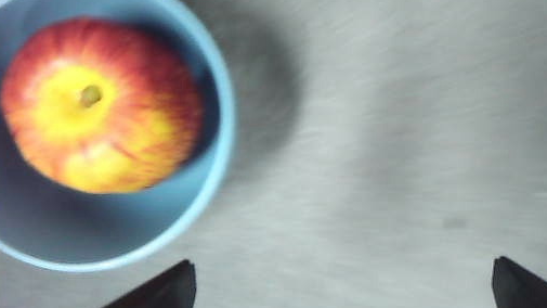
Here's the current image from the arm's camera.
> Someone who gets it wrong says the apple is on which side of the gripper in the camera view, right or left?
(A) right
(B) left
(A) right
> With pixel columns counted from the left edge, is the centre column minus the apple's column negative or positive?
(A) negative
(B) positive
(B) positive
